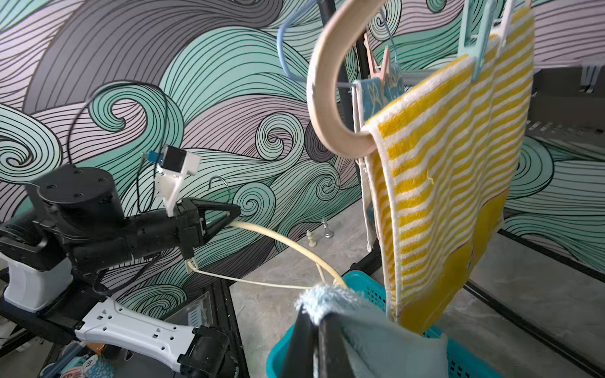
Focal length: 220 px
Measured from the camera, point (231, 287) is 73 cm away.
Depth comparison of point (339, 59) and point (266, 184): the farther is point (266, 184).
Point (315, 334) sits 8 cm from the camera.
